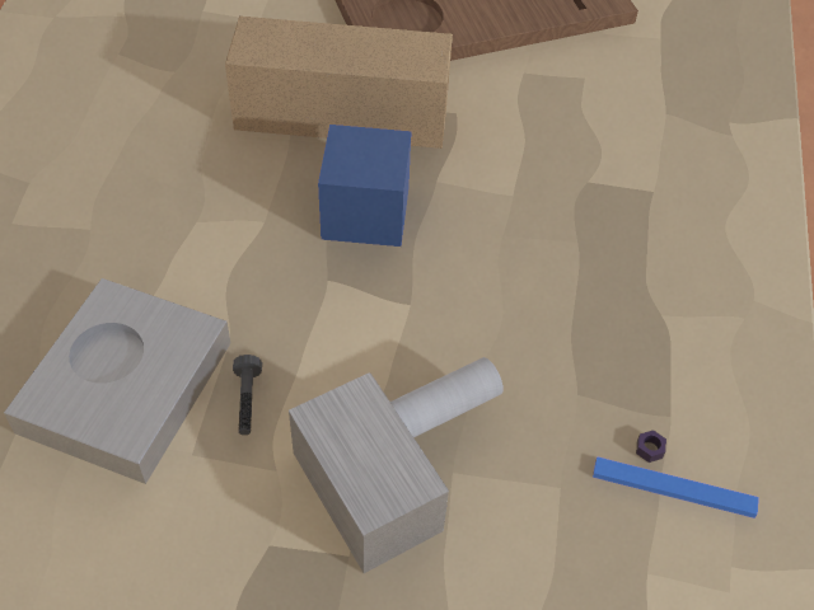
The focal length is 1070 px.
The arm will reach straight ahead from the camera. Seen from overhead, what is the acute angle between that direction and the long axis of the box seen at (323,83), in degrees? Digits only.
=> 87
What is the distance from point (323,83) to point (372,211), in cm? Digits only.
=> 8.8
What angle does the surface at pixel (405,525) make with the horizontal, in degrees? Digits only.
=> 90
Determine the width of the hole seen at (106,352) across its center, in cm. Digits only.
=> 3.6
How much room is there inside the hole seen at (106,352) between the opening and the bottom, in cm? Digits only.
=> 0.5
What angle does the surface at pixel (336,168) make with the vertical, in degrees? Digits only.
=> 90
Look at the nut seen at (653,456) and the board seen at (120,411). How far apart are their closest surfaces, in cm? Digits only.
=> 20.9
